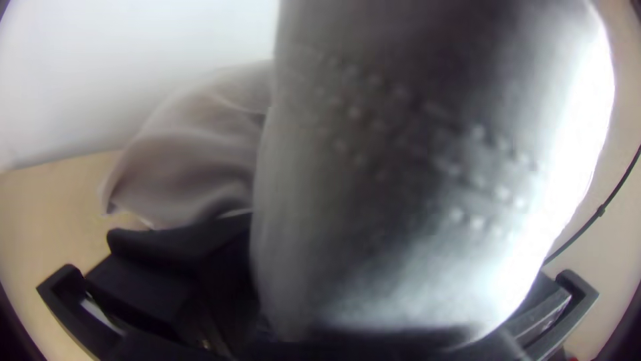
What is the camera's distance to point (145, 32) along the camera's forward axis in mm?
271

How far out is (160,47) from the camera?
0.990ft

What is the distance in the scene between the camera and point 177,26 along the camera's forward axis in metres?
0.290

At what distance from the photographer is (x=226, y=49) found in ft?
1.148

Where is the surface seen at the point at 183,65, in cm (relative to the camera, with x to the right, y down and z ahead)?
(-25.2, -16.0, 34.3)

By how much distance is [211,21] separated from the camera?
12.10 inches

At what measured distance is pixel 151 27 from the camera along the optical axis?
0.270m

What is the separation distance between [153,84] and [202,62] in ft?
0.373

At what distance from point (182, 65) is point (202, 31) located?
7.5 centimetres

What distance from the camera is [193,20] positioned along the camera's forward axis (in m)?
0.294

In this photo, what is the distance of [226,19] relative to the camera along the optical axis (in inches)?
12.34

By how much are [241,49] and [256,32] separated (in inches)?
1.64

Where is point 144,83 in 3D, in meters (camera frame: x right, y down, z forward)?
(-0.343, -0.135, 0.333)
